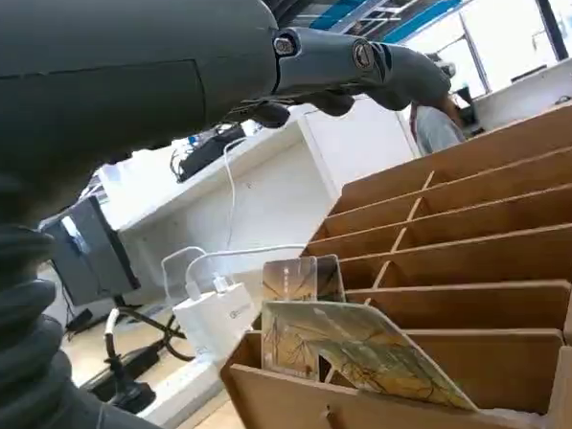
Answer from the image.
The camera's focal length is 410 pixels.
Say the depth of pixel x=214, y=359. Reply in plain English. Answer: From the viewpoint of this photo, pixel x=214, y=359 is 0.448 metres away.
Say the depth of pixel x=427, y=338. Reply in plain English. Answer: From the viewpoint of this photo, pixel x=427, y=338 is 0.160 metres away.
Say the depth of pixel x=570, y=415. Reply in plain English. Answer: From the viewpoint of this photo, pixel x=570, y=415 is 0.106 metres away.
Say the depth of pixel x=543, y=343. Reply in plain English. Answer: From the viewpoint of this photo, pixel x=543, y=343 is 0.124 metres away.
